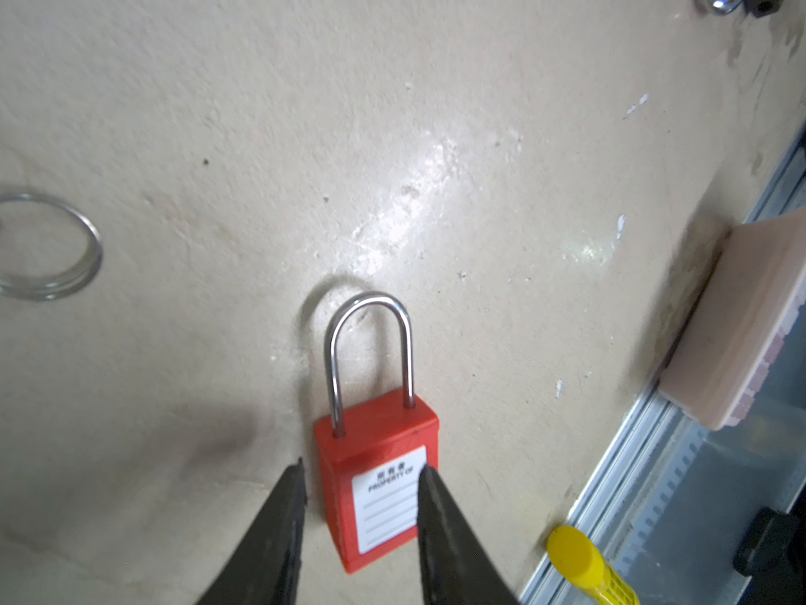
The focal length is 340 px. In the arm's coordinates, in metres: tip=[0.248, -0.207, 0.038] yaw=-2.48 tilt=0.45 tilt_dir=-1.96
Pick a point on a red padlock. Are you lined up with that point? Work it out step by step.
Red padlock: at (377, 471)
Going straight down, the gripper lands at: (348, 466)
Offset right in the picture ~ 0.010 m
Offset up in the picture ~ -0.004 m
Picture right, in the arm's axes = (cos(yaw), sin(yaw)) = (cos(-2.48), sin(-2.48)) = (-0.789, -0.614)
Picture up, in the arm's axes = (-sin(yaw), cos(yaw)) = (0.614, -0.789)
Move = offset right * picture right + offset up * picture up = 0.010 * (-0.789, -0.614) + (-0.004) * (0.614, -0.789) = (-0.010, -0.003) m
New position = tip + move = (0.248, -0.207) + (-0.010, -0.003) = (0.238, -0.210) m
Distance to move = sqrt((-0.010)**2 + (-0.003)**2) = 0.010 m
Lined up (within 0.02 m)? 0.010 < 0.02, so yes
